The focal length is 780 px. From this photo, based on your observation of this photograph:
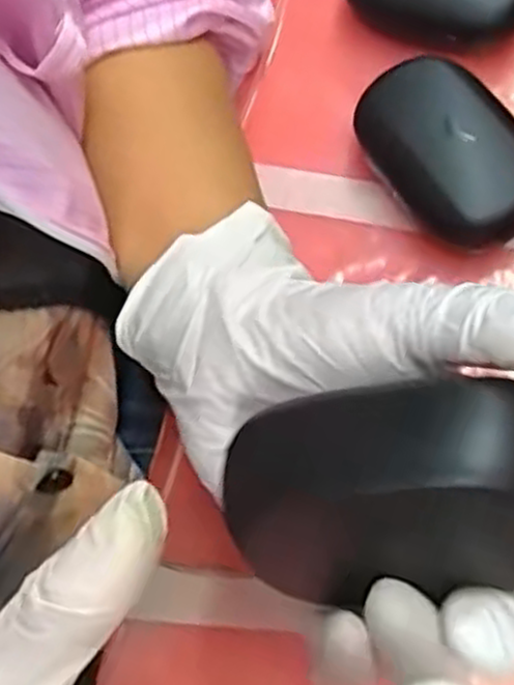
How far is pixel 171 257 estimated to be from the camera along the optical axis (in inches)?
9.70

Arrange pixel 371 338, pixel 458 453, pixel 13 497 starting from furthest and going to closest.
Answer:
pixel 13 497
pixel 371 338
pixel 458 453

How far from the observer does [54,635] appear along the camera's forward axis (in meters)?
0.18

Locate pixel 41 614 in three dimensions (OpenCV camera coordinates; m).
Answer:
(-0.041, 0.052, 0.177)

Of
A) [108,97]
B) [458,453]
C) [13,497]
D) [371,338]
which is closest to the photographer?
[458,453]

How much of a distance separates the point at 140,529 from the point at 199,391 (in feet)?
0.21

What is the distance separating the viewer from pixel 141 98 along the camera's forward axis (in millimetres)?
279

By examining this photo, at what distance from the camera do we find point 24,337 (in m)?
0.22

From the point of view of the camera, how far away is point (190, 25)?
0.933 ft

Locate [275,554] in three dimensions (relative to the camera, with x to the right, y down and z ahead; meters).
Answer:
(0.006, 0.051, 0.205)

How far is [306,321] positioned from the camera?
8.22 inches

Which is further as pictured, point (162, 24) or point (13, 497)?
point (162, 24)

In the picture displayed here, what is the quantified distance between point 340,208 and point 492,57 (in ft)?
0.33

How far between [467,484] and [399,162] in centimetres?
15.9

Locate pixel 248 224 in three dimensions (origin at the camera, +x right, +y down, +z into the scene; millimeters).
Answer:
(-2, -38, 245)

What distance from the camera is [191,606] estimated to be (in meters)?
0.30

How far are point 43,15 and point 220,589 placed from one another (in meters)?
0.20

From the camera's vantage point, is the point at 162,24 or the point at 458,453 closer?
the point at 458,453

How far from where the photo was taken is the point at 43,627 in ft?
0.58

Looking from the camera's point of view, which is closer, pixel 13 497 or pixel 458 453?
pixel 458 453

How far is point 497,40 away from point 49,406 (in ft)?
0.78

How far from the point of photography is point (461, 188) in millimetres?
281

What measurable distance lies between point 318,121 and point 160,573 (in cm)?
19.6
